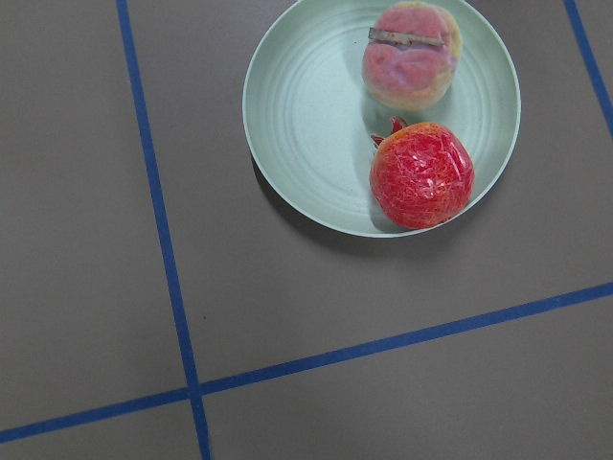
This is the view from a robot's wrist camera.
### How far into the scene is pixel <376, 271>, counting from the camera?
380mm

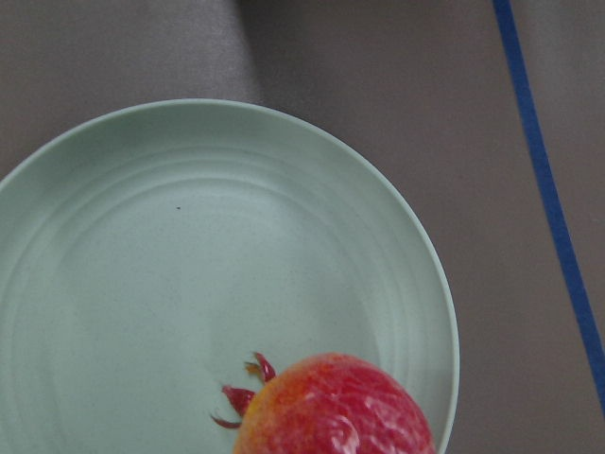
### How far into the scene is pixel <317, 271>, counting from the camera?
220mm

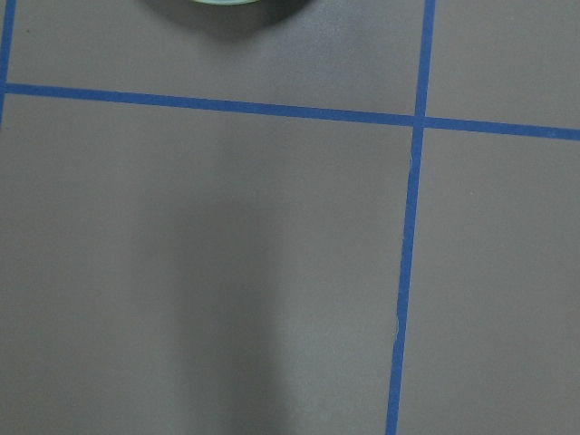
### How far into the scene is pixel <140, 235>, counting from the camera?
401mm

